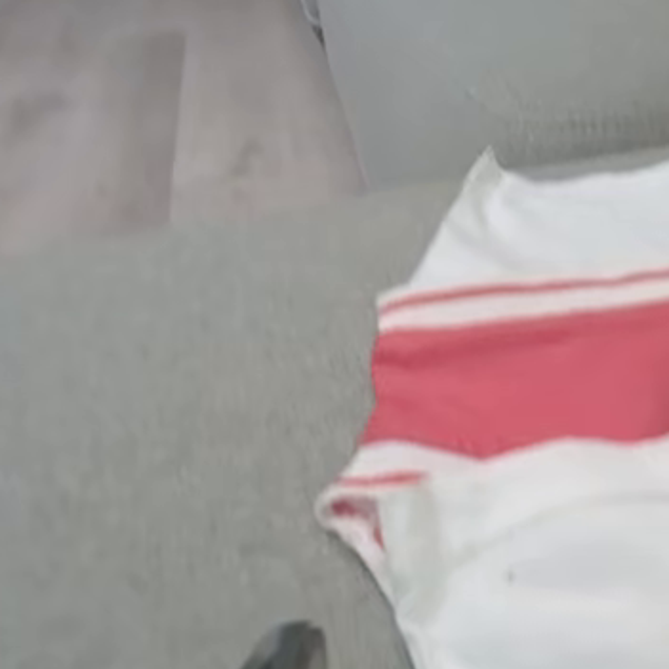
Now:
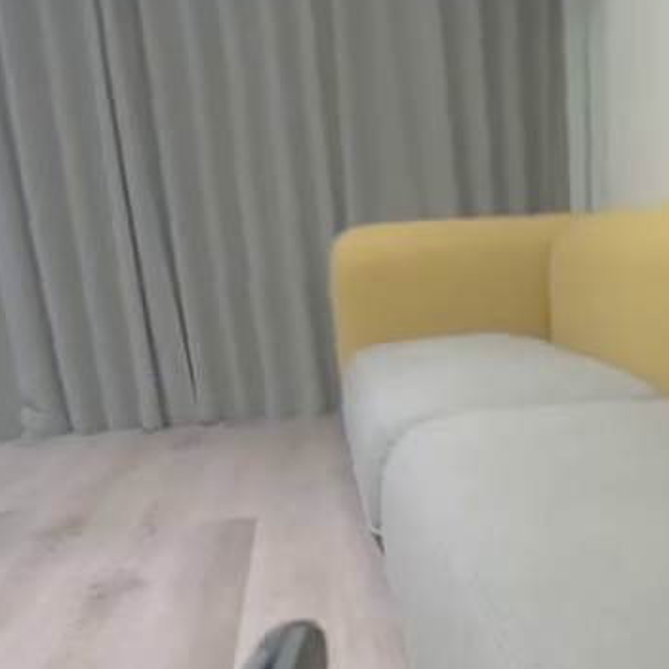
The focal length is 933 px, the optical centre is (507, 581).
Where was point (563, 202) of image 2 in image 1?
out of view
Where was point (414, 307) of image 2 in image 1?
out of view
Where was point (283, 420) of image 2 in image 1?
out of view
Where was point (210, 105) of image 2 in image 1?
out of view
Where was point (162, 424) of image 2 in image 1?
out of view
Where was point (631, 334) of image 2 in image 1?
out of view
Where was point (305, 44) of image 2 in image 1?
out of view
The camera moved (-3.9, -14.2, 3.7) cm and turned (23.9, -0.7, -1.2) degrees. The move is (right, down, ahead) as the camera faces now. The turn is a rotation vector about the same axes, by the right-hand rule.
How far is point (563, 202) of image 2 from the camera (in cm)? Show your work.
In image 1: out of view, so can't triangulate
Depth by eye ≈ 354.9 cm
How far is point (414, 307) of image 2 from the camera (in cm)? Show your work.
In image 1: out of view, so can't triangulate
Depth by eye ≈ 269.3 cm
